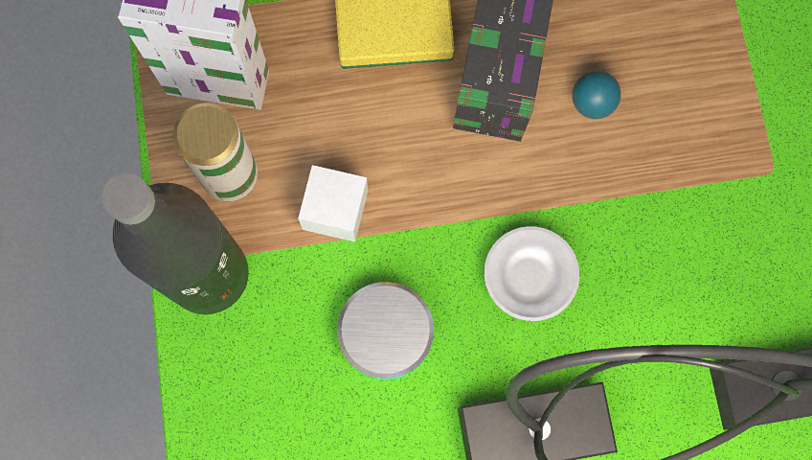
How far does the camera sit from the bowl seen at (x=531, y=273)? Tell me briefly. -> The depth is 968 millimeters.
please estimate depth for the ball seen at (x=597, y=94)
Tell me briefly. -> It's 961 millimeters away.
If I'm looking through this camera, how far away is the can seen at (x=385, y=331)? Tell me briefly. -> Roughly 924 millimeters.
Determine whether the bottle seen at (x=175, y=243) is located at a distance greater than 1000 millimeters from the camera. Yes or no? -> no
